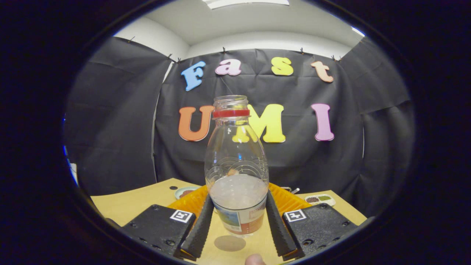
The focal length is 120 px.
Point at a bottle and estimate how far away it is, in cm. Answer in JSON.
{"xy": [236, 165], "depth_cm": 9.3}
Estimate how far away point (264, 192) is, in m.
0.100
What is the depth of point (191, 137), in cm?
83.7
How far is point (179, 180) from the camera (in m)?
0.776
